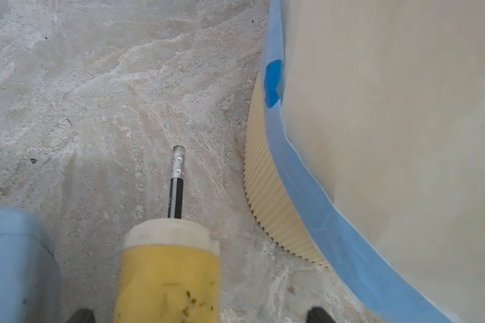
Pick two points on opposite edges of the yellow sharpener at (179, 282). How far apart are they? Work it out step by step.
Real span ≈ 4.4 cm
Edges: (118, 281), (219, 283)
Span in the image = sqrt((219 - 118)^2 + (283 - 281)^2) = 101 px
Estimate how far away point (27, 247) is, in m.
0.134
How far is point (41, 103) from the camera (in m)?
0.252
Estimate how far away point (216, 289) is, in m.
0.143
